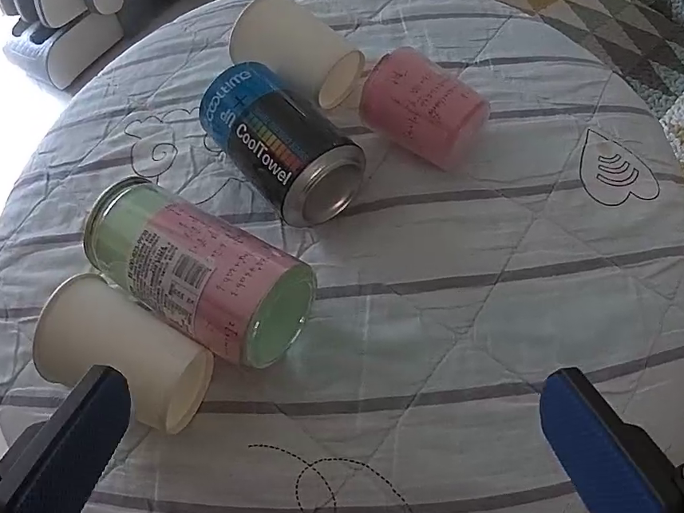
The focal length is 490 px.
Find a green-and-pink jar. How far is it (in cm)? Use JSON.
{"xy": [206, 274], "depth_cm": 24.1}
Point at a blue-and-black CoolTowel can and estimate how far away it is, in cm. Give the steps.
Pixel: (286, 146)
Edge pixels: (247, 180), (312, 108)
Size in the image = √((312 - 247)² + (180 - 108)²) = 97 px
True size ≈ 6.0 cm
Depth = focal length · true size / size in the image = 490 · 6.0 / 97 = 30.3 cm
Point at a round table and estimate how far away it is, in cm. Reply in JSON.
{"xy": [501, 325], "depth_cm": 27.0}
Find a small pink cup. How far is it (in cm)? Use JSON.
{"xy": [421, 106], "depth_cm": 29.3}
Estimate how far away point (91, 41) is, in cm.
154.3
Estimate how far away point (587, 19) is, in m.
0.892
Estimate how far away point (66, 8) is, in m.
1.395
